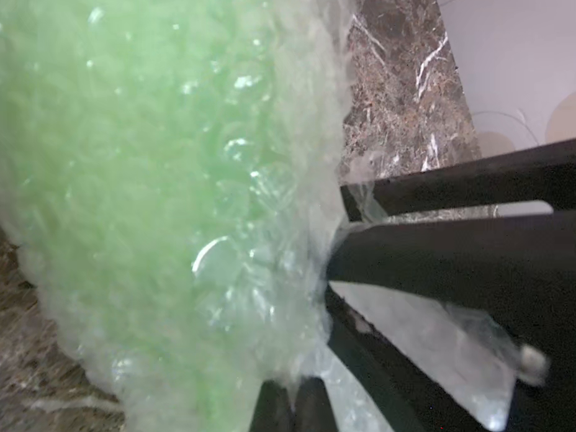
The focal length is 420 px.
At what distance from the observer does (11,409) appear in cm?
13.5

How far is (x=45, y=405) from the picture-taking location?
0.461 ft

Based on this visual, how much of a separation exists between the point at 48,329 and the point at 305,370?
0.299 feet

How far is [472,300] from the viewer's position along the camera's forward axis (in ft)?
0.232

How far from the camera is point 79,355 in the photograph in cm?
14.1

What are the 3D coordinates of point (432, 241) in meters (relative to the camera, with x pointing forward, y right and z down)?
(0.078, 0.027, 0.004)

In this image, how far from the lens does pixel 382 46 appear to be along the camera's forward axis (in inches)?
11.67

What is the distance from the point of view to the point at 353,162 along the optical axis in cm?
26.3

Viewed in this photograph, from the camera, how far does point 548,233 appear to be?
66 millimetres

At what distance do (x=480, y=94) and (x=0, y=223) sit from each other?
46.6cm

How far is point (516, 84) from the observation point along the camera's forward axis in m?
0.430

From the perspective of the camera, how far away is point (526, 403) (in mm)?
68

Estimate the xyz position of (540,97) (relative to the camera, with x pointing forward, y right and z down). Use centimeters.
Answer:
(42.2, 26.2, -11.7)

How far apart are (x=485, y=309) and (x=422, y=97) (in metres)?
0.296

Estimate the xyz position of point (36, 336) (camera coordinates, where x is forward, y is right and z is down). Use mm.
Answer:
(139, -80, 35)

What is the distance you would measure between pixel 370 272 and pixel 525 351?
3.2cm

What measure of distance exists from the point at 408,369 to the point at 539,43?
42.2 centimetres
